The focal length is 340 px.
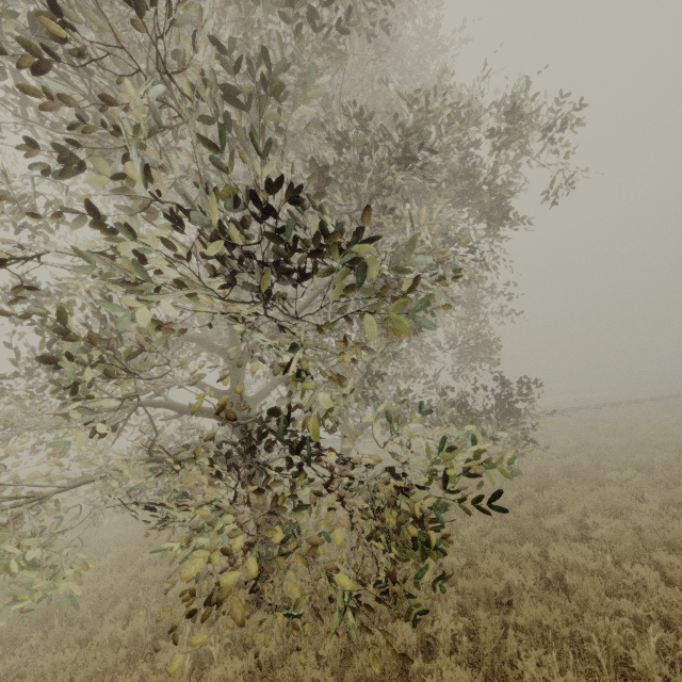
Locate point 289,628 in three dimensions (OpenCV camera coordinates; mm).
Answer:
(-534, 2966, 3521)

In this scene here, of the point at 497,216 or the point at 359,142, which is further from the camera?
the point at 497,216

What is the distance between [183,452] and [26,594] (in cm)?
176

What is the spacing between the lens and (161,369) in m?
9.59

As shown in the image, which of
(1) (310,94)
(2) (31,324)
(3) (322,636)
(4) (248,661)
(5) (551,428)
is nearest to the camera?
(1) (310,94)

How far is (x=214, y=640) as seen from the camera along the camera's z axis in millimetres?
5480

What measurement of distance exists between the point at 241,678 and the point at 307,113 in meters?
6.98

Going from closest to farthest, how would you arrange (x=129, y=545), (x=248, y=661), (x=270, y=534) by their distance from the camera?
(x=270, y=534) → (x=248, y=661) → (x=129, y=545)

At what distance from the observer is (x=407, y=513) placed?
313 centimetres

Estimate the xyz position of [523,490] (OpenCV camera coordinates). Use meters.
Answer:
(5.97, 4.89, 11.14)

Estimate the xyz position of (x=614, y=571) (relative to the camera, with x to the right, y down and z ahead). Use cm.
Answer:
(468, 395, 584)

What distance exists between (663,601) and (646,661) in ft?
6.12

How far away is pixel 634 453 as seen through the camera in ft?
46.2

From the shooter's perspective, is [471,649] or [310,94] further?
[471,649]

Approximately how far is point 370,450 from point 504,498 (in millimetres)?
13566

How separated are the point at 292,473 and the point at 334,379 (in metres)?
1.24

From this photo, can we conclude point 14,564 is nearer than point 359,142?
Yes

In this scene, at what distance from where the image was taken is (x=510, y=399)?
11508 millimetres

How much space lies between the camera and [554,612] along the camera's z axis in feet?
15.4

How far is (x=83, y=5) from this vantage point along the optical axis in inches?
164

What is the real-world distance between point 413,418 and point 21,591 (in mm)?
4192

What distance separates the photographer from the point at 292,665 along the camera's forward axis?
4562mm

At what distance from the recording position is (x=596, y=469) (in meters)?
12.3
